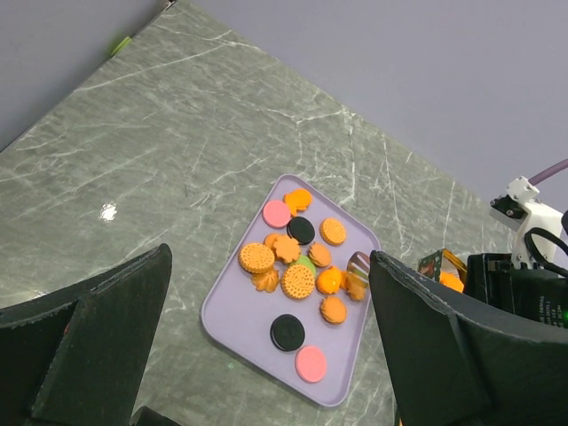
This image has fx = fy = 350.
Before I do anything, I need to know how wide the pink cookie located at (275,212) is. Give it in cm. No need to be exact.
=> 4cm.
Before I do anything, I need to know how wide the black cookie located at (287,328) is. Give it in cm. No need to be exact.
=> 5cm.
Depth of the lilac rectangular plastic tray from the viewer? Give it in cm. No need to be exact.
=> 44cm.
